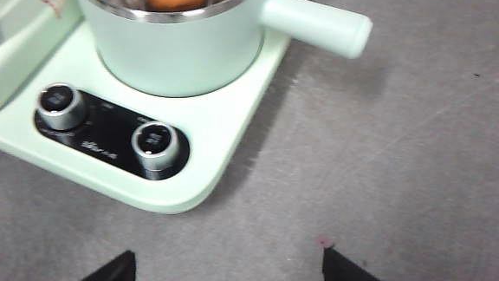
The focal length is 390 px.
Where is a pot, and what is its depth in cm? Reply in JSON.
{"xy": [185, 53], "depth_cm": 28.8}
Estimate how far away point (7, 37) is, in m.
0.314
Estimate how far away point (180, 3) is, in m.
0.307
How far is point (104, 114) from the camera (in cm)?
32.1
